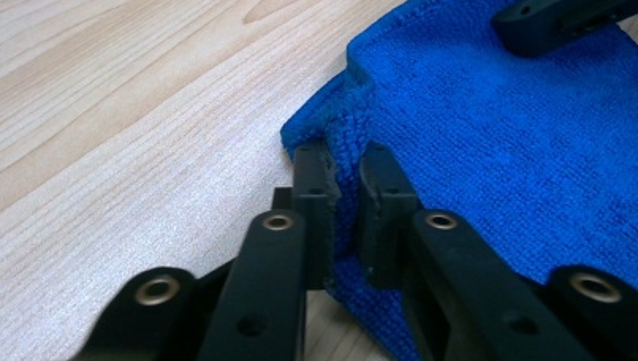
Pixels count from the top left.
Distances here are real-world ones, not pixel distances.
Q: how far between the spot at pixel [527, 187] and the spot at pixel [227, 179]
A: 0.094 meters
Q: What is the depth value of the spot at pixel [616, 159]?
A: 0.110 meters
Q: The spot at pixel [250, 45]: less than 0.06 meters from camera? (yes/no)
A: No
